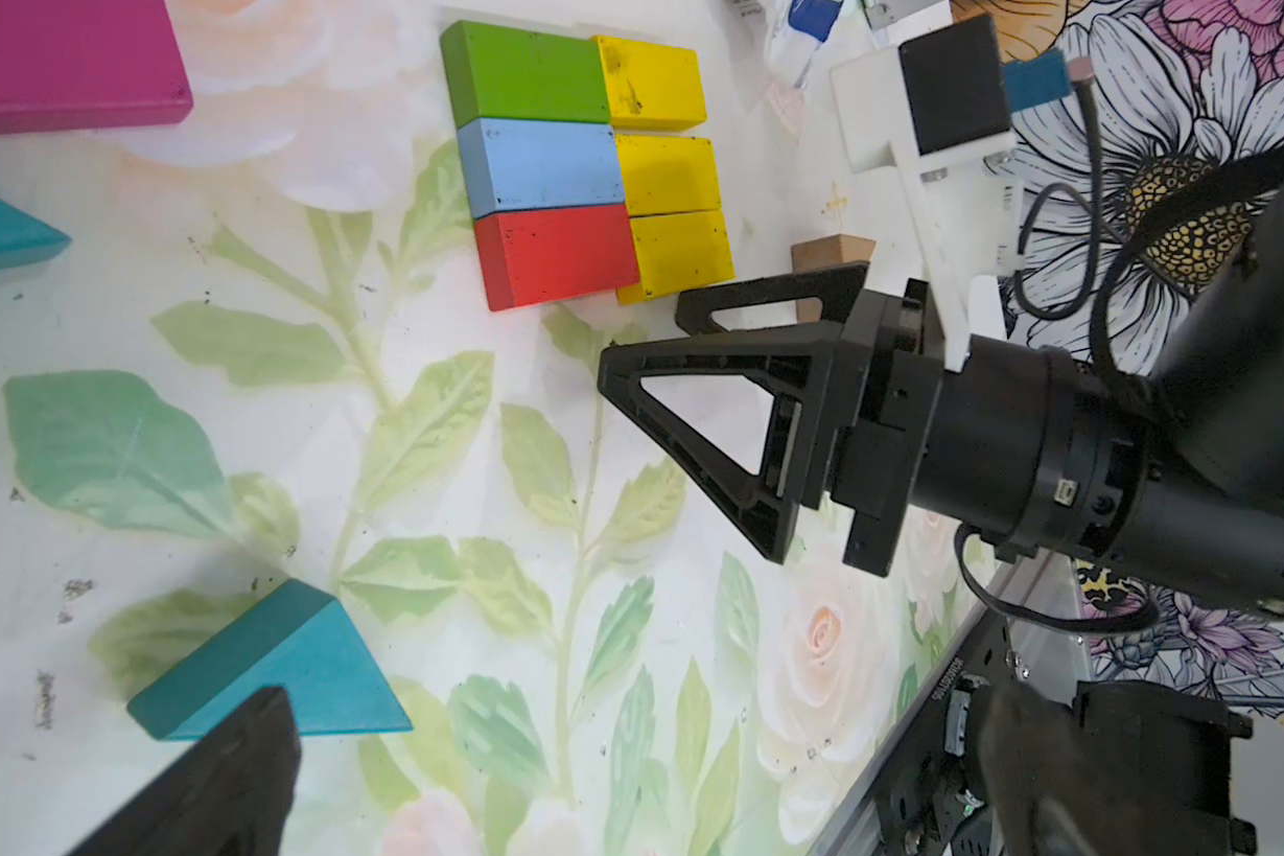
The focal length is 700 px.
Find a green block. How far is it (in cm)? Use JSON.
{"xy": [521, 74], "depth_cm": 24.4}
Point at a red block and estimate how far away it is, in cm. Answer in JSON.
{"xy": [557, 253], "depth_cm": 24.7}
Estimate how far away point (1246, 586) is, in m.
0.194
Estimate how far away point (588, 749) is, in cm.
25.2
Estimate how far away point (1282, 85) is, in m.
0.519
